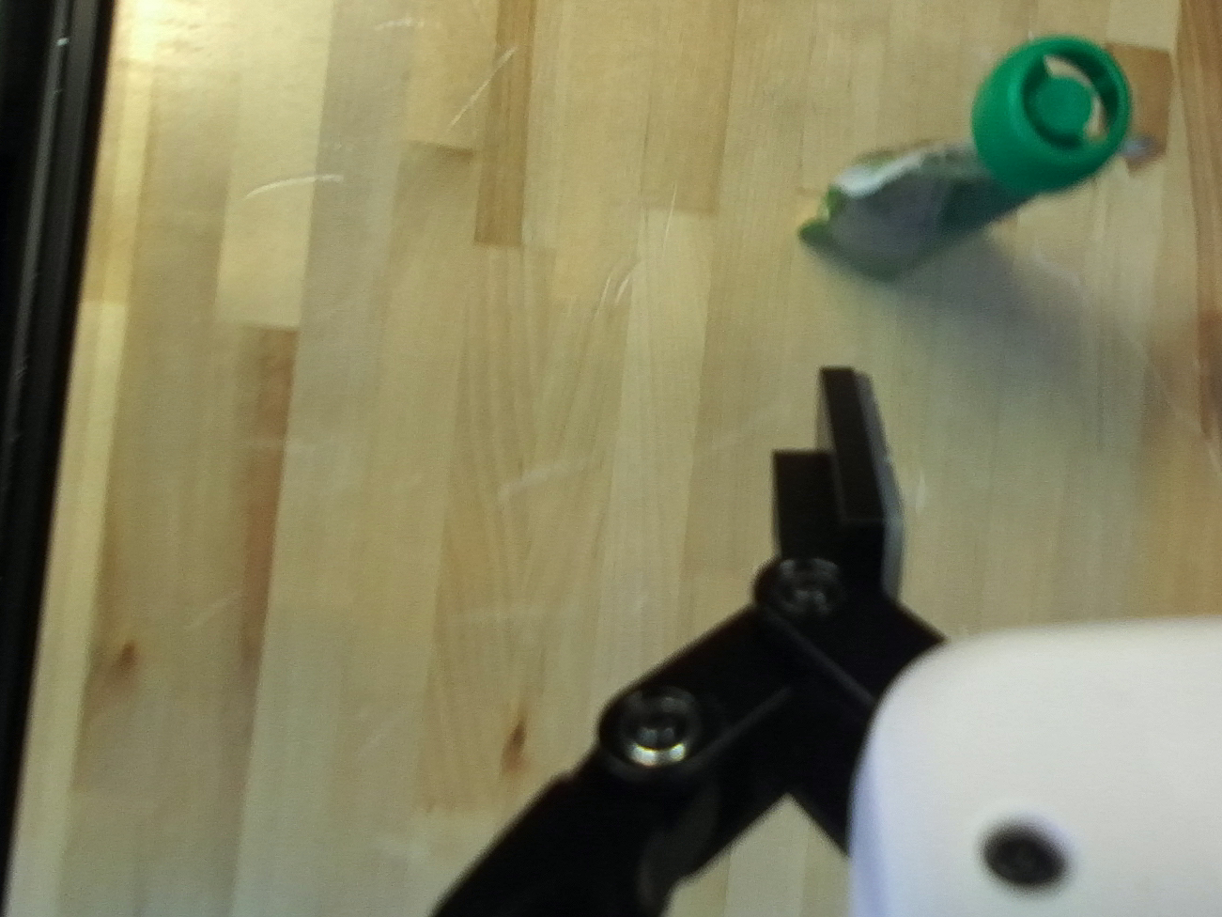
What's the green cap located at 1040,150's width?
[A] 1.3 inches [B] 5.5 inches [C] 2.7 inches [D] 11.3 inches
[A] 1.3 inches
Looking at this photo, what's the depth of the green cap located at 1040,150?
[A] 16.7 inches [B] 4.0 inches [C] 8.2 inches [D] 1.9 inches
[C] 8.2 inches
